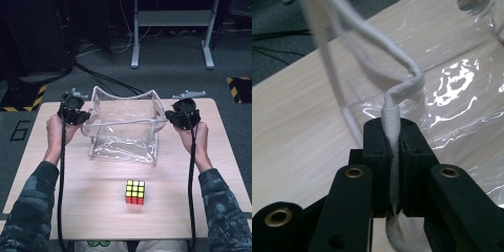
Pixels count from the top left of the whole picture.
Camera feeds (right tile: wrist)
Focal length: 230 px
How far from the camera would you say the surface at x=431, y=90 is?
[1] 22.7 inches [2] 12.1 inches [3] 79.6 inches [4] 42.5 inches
2
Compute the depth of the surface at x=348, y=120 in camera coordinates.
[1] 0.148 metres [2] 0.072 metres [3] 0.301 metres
3
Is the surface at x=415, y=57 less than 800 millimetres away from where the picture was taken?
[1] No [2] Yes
2
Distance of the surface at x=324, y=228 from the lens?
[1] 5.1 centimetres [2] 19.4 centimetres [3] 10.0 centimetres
1
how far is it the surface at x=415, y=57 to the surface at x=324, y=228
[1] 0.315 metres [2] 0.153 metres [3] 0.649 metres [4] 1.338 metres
1
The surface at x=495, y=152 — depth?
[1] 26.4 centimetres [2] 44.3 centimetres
1
